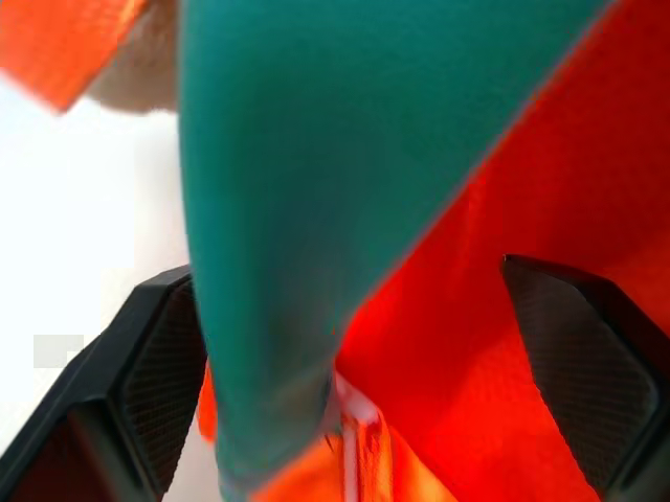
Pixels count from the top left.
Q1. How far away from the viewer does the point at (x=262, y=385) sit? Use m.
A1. Maybe 0.077 m.

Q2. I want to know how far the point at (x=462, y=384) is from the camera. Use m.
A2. Estimated at 0.111 m.

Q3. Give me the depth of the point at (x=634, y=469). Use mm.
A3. About 62 mm.

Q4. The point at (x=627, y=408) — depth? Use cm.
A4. Roughly 6.2 cm.

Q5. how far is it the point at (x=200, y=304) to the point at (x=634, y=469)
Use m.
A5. They're about 0.074 m apart.

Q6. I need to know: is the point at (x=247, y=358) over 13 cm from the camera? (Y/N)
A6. N

